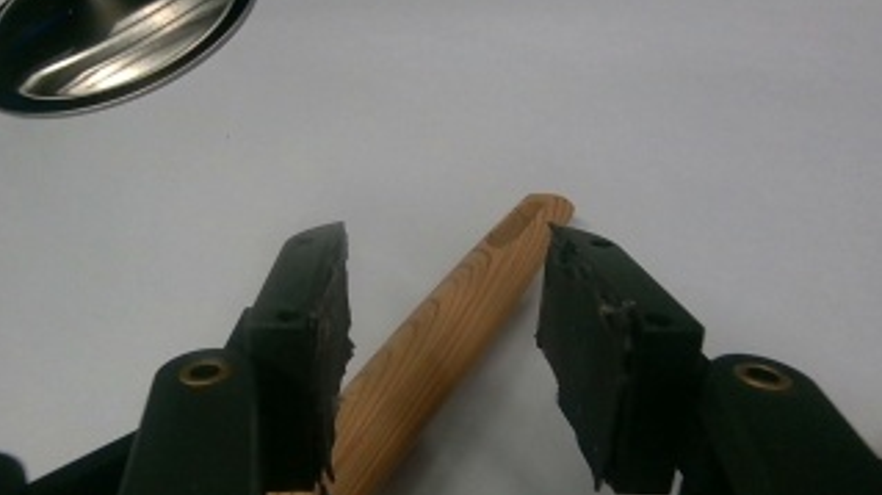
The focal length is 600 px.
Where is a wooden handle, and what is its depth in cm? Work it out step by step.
Pixel: (405, 380)
Endpoints: (383, 348), (447, 397)
Size in the image = √((447 − 383)² + (397 − 348)²) = 81 px
Actual size ≈ 1.9 cm
Distance = focal length × actual size ÷ size in the image = 600 × 1.9 ÷ 81 = 14.1 cm
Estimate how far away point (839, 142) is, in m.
0.185
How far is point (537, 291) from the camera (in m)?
0.172
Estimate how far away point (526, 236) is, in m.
0.165
